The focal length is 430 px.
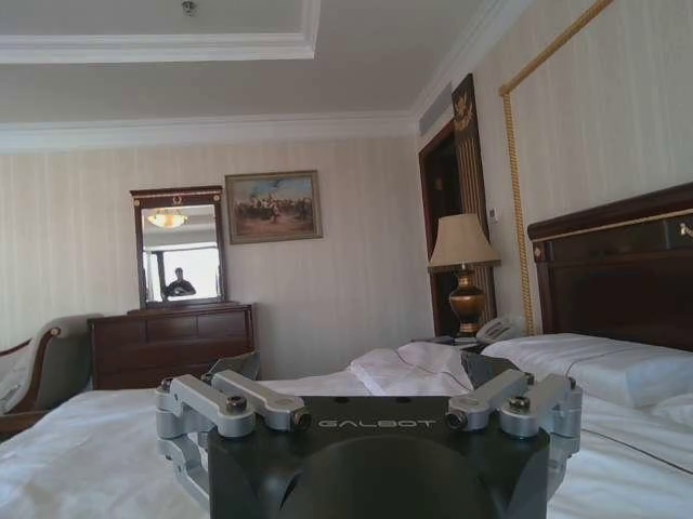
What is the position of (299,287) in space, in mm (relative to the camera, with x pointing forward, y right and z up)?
(3722, -365, -208)

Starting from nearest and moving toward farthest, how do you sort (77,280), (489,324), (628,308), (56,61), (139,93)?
(628,308) → (489,324) → (56,61) → (139,93) → (77,280)

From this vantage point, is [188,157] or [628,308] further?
[188,157]

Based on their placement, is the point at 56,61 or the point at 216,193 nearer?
the point at 56,61

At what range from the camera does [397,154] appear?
12.801ft

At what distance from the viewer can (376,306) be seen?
3787 mm

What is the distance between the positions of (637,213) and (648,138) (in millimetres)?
263

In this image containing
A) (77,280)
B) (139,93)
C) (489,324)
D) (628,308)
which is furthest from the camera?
(77,280)

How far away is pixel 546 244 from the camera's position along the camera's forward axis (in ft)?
6.59

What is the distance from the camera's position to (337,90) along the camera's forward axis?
3360 millimetres

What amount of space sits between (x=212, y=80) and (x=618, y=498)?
3.23 m

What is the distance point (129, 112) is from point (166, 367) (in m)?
2.05

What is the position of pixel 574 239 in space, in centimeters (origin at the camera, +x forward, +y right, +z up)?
(181.4, 100.4, 10.3)

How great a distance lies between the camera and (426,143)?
3.70m

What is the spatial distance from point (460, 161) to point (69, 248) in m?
3.20

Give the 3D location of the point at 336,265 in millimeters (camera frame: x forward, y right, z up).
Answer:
(3772, -44, -18)

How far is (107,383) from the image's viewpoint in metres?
3.04

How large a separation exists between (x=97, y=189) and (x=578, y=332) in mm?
3666

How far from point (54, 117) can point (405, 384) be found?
3610 mm

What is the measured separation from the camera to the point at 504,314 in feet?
8.37

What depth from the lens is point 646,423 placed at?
78.9cm

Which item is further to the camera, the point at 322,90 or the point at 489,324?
the point at 322,90

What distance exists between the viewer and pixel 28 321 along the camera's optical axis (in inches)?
135.33
